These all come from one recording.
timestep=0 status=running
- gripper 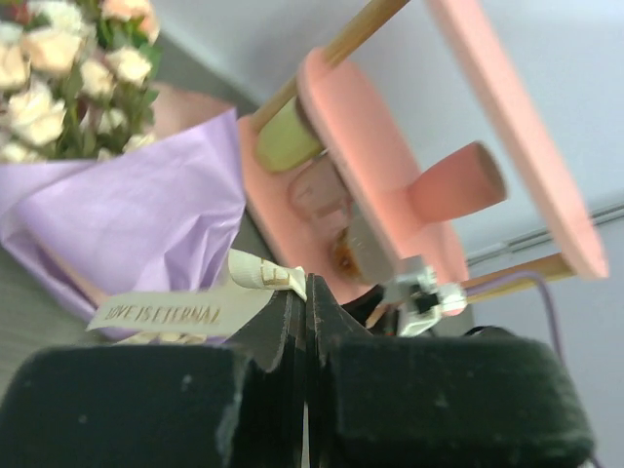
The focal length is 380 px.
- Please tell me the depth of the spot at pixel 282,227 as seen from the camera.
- I'd estimate 0.562 m.
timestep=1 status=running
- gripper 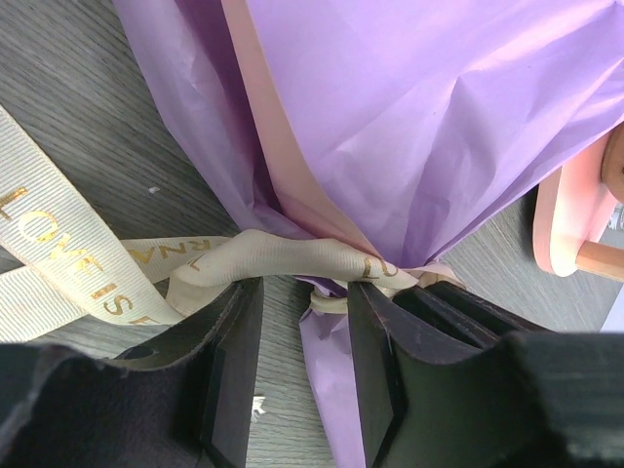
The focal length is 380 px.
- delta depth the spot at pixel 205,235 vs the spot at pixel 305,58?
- Something like 0.037 m.
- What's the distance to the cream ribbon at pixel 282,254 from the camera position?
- I'd estimate 0.118 m.
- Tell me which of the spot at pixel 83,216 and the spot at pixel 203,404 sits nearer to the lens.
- I'd say the spot at pixel 203,404.
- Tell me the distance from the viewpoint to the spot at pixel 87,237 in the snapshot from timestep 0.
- About 0.337 m.
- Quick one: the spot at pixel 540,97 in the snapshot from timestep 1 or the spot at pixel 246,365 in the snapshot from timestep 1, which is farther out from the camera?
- The spot at pixel 540,97 in the snapshot from timestep 1 sits farther back.
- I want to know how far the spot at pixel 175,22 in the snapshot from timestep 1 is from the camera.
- I'd say 0.100 m.
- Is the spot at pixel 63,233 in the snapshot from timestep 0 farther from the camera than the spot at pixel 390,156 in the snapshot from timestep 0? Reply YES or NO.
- NO
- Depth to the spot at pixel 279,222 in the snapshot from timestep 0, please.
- Depth: 0.563 m.
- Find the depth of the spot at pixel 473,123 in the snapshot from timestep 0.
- Roughly 0.705 m.
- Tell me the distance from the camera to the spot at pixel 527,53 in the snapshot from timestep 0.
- I'd estimate 0.586 m.
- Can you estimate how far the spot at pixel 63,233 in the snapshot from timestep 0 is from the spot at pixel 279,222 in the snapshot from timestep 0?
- approx 0.292 m
